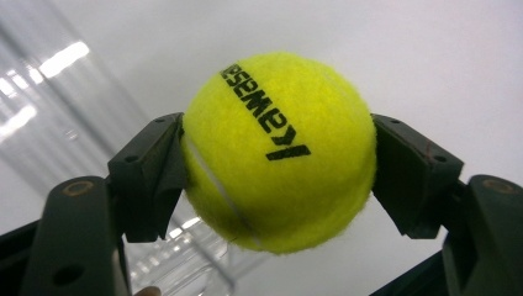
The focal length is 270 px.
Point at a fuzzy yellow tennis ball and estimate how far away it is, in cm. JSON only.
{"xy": [278, 139], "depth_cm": 7.5}
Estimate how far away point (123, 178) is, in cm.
7.3
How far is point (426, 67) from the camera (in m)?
0.201
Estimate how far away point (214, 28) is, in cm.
18.0
